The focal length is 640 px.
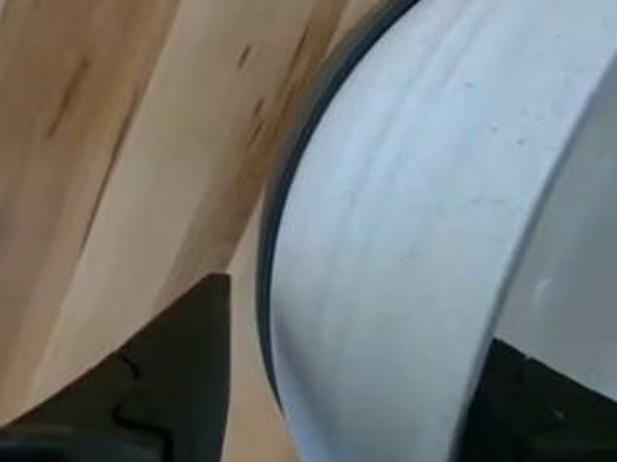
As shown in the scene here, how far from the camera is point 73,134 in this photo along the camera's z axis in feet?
0.583

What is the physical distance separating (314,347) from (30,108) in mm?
125

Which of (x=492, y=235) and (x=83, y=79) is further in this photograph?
(x=83, y=79)

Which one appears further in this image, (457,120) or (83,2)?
(83,2)

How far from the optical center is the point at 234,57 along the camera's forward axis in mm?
180

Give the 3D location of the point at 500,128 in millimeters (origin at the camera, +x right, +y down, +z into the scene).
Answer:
(22, -12, 73)

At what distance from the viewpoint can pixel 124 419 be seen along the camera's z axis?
6.0 centimetres

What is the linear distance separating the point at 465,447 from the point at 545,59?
44 mm

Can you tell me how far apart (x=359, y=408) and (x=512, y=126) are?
39 millimetres

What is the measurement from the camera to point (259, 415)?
225 millimetres

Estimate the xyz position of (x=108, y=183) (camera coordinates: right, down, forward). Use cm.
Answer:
(-6.0, -1.4, 18.5)

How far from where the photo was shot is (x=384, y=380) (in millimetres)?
79

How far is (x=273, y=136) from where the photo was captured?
7.53 inches

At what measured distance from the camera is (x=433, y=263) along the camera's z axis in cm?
7.5

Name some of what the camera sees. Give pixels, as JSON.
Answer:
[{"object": "black bowl", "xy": [281, 194]}]

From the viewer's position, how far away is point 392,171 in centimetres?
8.7

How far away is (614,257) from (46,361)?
0.170 meters
